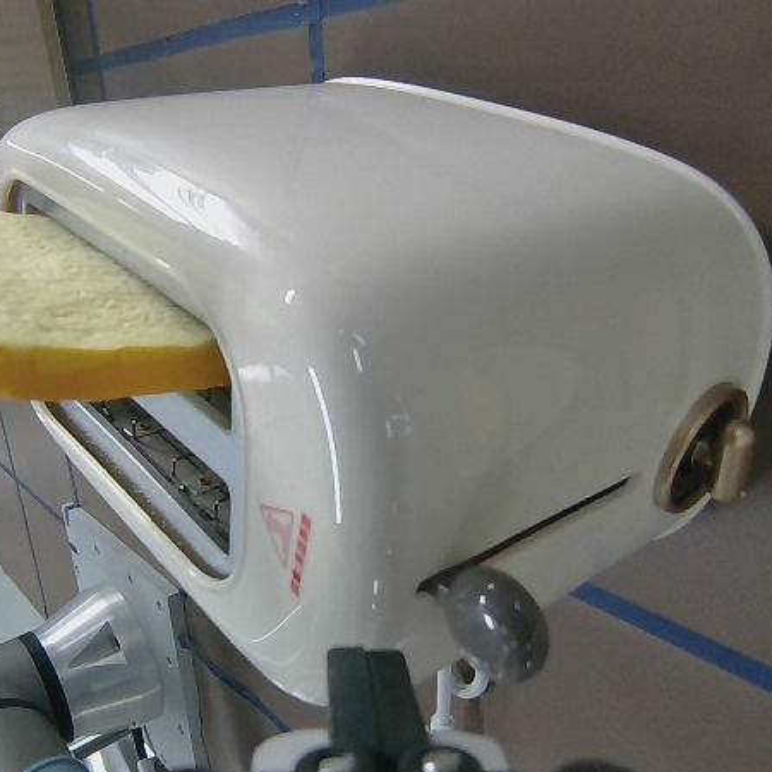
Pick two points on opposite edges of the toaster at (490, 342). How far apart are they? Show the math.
Real size ≈ 24.2 cm
Edge pixels: (51, 435), (771, 284)
Size in pixels = sqrt((771 - 51)^2 + (435 - 284)^2) = 736 px
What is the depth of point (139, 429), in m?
0.274
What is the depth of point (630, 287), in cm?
19.0
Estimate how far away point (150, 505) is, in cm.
25.7
